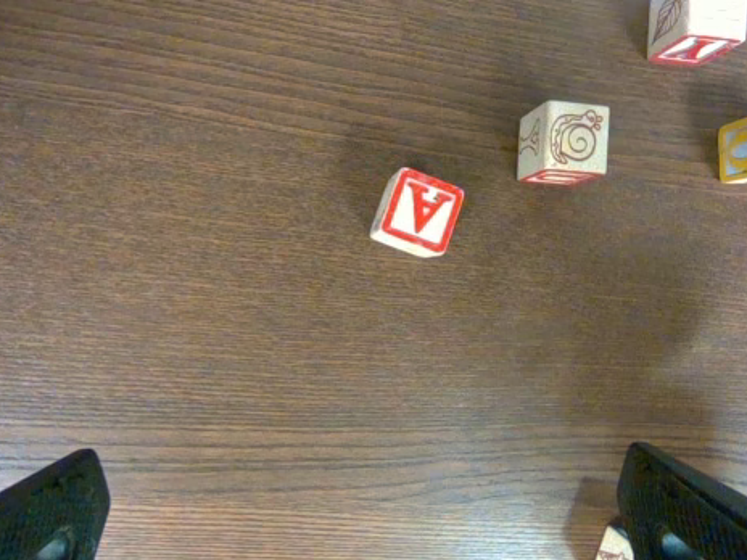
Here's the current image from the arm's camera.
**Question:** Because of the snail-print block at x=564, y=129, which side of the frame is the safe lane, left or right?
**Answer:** left

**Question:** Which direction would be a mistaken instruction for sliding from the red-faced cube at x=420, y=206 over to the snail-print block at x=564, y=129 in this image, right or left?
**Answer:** left

